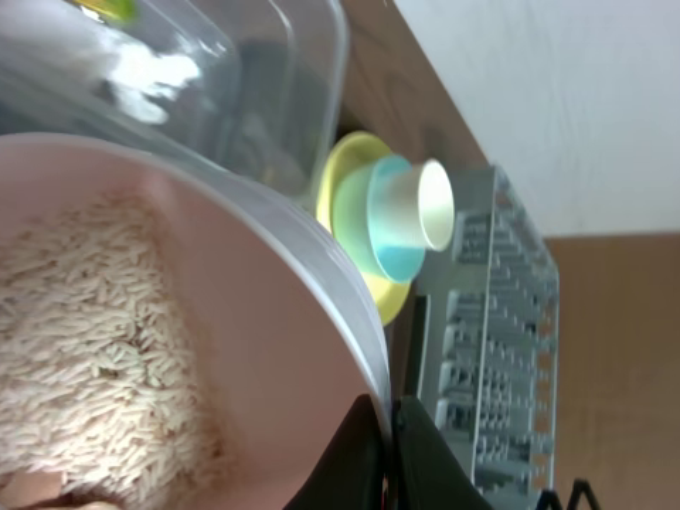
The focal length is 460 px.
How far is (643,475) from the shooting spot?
2.895 ft

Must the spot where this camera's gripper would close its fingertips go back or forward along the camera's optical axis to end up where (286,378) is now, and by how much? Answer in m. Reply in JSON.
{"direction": "forward", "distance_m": 0.040}

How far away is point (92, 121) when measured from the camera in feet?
0.779

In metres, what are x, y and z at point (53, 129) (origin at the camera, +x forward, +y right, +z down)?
(0.226, -0.133, -0.058)

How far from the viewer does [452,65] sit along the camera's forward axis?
2.035 feet

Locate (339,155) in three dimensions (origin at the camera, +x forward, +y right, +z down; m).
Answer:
(0.409, 0.000, -0.088)

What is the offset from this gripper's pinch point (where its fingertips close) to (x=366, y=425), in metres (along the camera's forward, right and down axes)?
(-0.017, -0.003, -0.005)

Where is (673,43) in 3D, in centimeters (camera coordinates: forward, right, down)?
(51.5, 40.1, -25.6)

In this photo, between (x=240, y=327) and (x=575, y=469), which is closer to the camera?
(x=240, y=327)

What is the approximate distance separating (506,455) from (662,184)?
1.902ft

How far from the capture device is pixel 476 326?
1.606 ft

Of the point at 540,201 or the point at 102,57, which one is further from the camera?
the point at 540,201

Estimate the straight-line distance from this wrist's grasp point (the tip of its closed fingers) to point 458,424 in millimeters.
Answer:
412

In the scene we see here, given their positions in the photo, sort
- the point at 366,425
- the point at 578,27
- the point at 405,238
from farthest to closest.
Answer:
the point at 578,27 → the point at 405,238 → the point at 366,425

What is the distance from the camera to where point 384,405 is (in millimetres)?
82

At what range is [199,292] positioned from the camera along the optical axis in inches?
5.41

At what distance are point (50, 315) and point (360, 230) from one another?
272 millimetres

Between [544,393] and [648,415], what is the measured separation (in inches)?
11.12

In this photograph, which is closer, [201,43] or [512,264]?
[201,43]

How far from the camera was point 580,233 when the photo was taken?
109.5 cm

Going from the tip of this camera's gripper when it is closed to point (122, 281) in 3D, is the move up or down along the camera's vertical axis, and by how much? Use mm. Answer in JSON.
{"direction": "up", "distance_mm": 26}

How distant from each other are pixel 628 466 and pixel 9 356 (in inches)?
43.97

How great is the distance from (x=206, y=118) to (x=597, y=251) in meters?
1.047

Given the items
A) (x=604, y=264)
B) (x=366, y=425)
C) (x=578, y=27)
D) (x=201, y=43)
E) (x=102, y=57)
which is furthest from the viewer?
(x=604, y=264)

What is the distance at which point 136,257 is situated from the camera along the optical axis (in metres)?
0.135

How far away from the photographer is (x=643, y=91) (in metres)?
0.596

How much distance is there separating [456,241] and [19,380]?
0.462 meters
